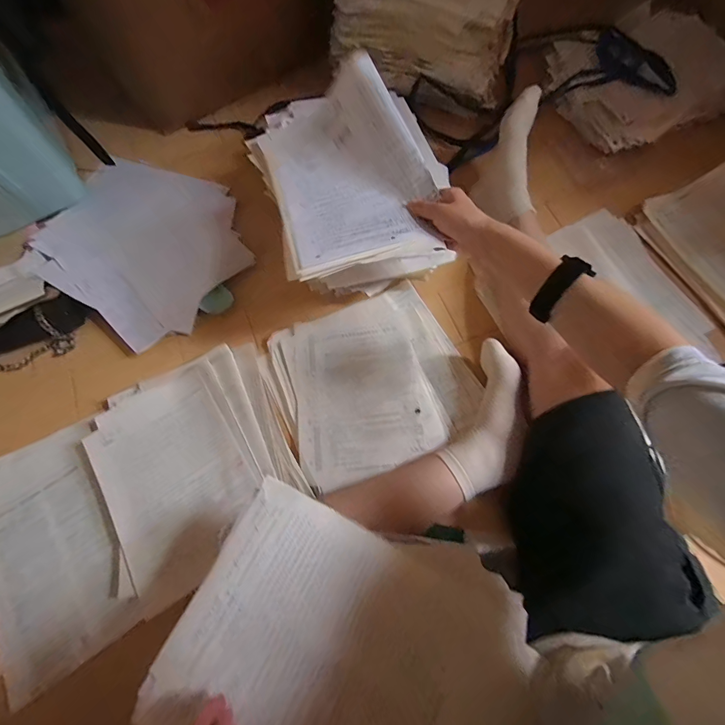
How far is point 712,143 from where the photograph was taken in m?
0.683

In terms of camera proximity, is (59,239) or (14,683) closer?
(14,683)

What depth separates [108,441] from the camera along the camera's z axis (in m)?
0.549

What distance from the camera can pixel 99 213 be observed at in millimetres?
692

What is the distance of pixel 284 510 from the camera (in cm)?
39.4

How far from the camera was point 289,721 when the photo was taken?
0.316 m

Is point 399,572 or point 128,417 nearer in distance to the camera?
point 399,572

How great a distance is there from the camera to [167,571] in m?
0.472

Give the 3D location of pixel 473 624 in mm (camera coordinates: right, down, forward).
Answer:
(110, 259, 364)

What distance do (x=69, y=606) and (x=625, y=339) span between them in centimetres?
73.1

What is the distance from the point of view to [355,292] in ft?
2.087

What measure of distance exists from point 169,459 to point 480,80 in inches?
33.33

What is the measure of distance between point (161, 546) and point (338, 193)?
52.8 centimetres

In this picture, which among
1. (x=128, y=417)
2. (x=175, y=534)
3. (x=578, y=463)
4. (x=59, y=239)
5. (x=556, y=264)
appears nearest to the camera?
(x=556, y=264)

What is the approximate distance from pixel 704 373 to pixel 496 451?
0.846 feet

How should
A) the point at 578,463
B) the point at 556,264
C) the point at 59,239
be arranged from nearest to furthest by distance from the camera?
the point at 556,264 → the point at 578,463 → the point at 59,239

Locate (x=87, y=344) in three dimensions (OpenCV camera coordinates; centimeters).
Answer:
(-46.8, -3.1, 62.7)

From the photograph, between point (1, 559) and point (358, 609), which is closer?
point (358, 609)

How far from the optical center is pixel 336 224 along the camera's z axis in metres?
0.461

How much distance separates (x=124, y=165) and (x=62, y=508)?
25.59 inches

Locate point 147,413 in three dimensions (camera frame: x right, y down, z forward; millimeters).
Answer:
(-327, 77, 559)

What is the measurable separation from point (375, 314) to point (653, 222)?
0.527m

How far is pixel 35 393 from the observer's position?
1.970 feet
